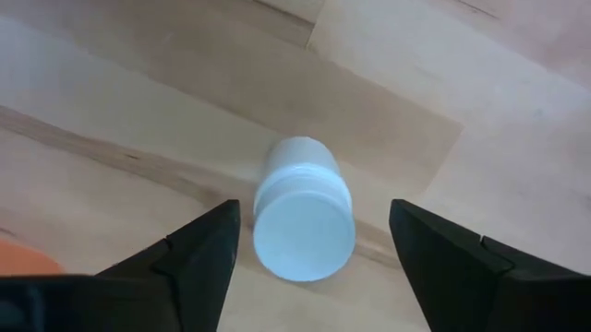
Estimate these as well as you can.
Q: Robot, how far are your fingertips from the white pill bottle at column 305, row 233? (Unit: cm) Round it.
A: 1cm
